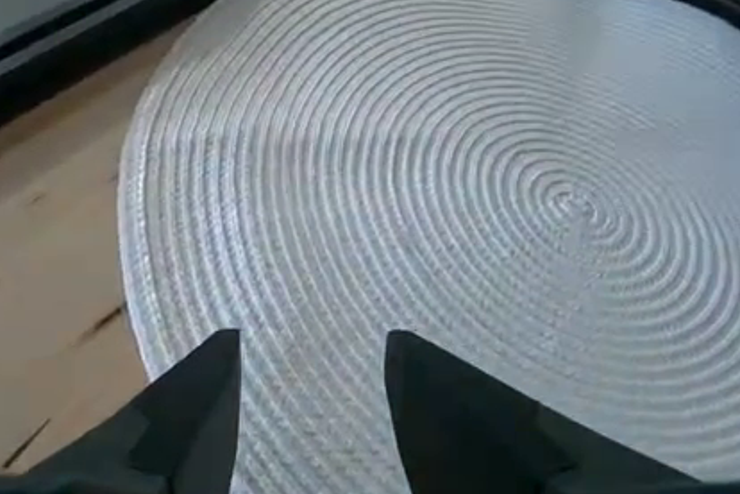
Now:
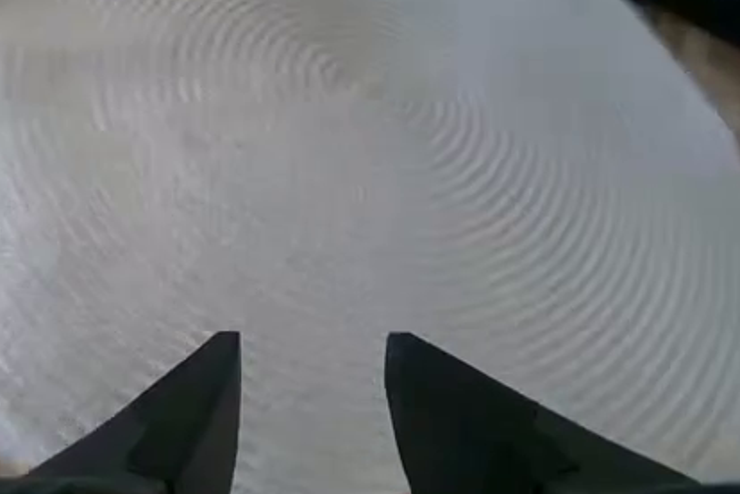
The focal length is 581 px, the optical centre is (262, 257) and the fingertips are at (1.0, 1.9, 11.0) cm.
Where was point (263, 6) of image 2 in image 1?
[481, 111]
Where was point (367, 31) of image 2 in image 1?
[578, 144]
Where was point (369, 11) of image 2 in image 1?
[581, 124]
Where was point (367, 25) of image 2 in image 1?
[579, 138]
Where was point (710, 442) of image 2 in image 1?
out of view
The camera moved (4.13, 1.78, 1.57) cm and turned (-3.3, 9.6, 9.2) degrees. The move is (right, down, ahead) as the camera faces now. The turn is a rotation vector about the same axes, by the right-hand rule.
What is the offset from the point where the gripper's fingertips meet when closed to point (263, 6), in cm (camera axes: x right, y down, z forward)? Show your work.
Match in image 1: (481, 111)
Lens distortion: small
Without the rotation = (481, 111) rotated by (3.3, -9.6, -9.2) degrees = (351, 57)
Shift in x = 351 − 263 = 88 px
Pixels from centre = 351 − 262 = 89 px
Depth = (focal length × move right − pixels from centre × move ahead) ÷ shift = (581 × 4.13 − 89 × 1.57) ÷ 88 = (2399.53 − 139.73) ÷ 88 = 2259.8 ÷ 88 = 25.7 cm
Right of the camera = (x − centre x) × depth ÷ focal length = (263 − 262) × 25.7 ÷ 581 = 0.0 cm
Down from the camera = (y − centre y) × depth ÷ focal length = (6 − 257) × 25.7 ÷ 581 = -11.1 cm
Offset = (right, down, depth) − fingertips = (0.0, -11.1, 25.7) − (1.0, 1.9, 11.0) = (-1.0, -13.0, 14.7) cm
If I closed now, would that point be between the fingertips? no
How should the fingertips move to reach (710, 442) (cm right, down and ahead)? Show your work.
Match in image 1: out of view, so can't triangulate
Depth by eye ≈ 18.5 cm
Right of the camera ≈ 14.5 cm
Down from the camera ≈ 6.0 cm
Offset = (right, down, depth) − fingertips = (14.5, 6.0, 18.5) − (1.0, 1.9, 11.0) = (13.5, 4.1, 7.5) cm
If I closed now, would that point be between the fingertips? no
